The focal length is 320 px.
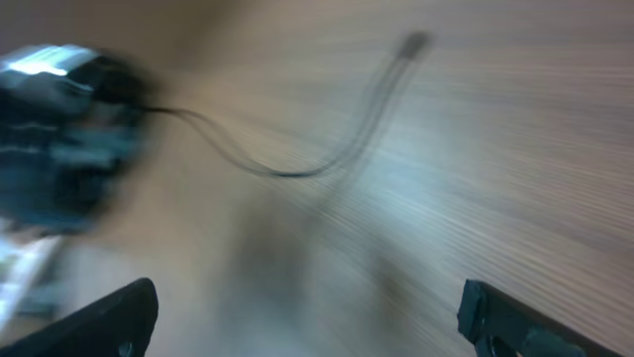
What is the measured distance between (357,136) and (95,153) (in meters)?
0.178

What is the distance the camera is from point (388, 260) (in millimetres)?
186

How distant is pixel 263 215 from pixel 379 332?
14.5 cm

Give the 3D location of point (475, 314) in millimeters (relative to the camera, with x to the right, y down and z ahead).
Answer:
(45, 38, 89)

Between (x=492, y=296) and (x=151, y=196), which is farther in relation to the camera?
(x=151, y=196)

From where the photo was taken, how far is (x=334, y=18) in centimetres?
33.6

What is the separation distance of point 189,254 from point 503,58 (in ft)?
1.069

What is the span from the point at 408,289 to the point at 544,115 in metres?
0.113

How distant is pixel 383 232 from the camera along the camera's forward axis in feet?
0.644

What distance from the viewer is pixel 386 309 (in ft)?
0.576

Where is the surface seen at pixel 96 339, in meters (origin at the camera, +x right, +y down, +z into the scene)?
(-0.047, 0.035, 0.068)

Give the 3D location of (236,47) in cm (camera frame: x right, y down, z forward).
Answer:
(-12.1, -20.3, 49.8)

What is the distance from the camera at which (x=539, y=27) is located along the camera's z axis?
0.181 metres

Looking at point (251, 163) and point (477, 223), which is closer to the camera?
point (477, 223)

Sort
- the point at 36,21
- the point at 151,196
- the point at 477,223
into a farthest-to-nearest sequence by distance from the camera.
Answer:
the point at 36,21 → the point at 151,196 → the point at 477,223

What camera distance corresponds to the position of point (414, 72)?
0.231 m

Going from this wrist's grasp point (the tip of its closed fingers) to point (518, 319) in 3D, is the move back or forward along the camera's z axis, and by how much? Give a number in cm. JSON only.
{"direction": "back", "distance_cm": 2.3}

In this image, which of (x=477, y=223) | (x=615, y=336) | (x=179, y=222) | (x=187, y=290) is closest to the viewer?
(x=615, y=336)

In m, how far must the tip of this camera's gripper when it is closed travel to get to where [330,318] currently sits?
0.115

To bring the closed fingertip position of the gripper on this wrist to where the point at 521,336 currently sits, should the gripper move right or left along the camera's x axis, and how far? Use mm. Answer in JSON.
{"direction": "right", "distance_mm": 46}

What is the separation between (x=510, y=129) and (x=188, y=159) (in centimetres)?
39.3

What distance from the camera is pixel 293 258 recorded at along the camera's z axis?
237 mm

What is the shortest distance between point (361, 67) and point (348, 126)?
0.188 ft

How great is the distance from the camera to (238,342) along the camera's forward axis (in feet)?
0.792

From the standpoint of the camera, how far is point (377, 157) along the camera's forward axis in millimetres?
223

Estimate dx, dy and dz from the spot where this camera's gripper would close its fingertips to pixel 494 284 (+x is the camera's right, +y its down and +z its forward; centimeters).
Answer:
(8.3, 1.4, 5.2)

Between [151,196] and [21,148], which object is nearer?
[21,148]
